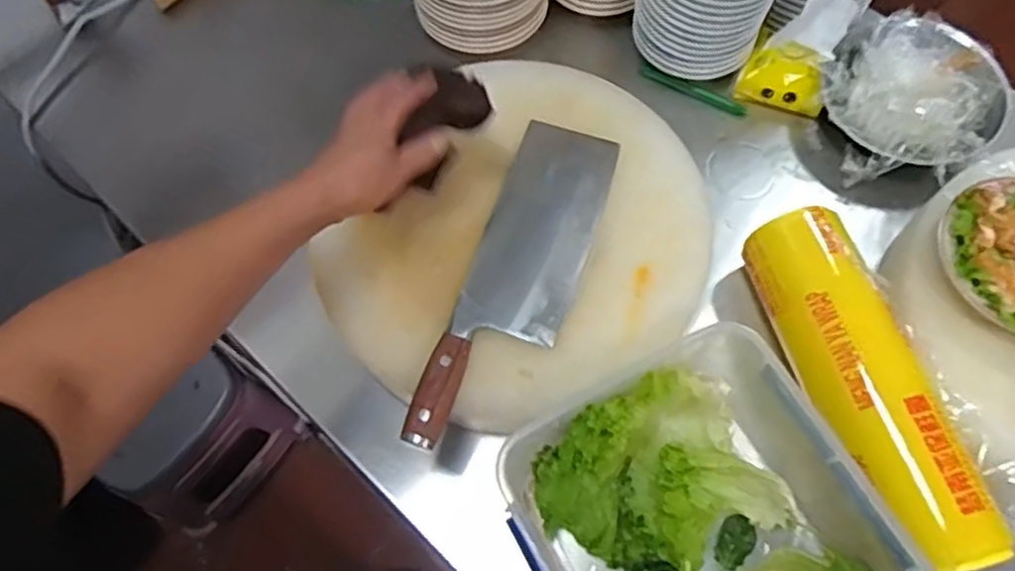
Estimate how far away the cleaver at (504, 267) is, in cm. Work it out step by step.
Endpoints: (566, 128), (430, 450)
Real size: about 31.2 cm
Size in pixels = sqrt((566 - 430)^2 + (450 - 128)^2) = 350 px
Focal length: about 700 px
Distance = focal length * real size / size in pixels = 700 * 31.2 / 350 = 62.4 cm
